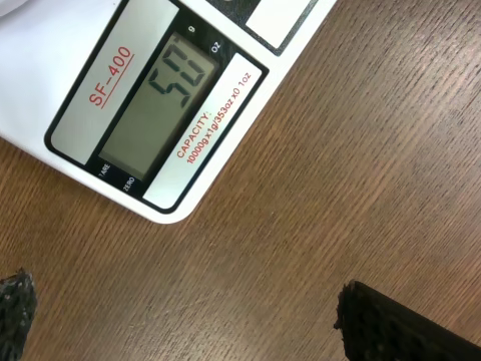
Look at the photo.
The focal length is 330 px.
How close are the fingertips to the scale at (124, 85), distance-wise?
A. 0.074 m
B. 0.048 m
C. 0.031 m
A
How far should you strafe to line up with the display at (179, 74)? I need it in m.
Left 0.004 m.
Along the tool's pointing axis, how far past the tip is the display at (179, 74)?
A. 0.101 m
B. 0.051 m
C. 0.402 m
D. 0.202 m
B
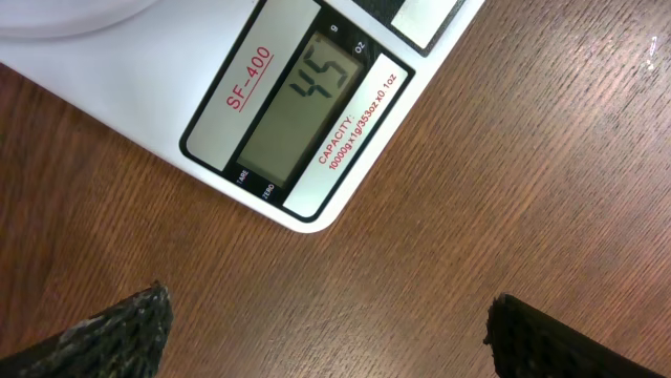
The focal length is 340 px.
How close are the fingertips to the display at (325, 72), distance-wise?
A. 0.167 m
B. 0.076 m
B
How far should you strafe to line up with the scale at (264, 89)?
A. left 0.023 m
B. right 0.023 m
A
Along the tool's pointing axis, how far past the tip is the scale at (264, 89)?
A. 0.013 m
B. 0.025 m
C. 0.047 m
C
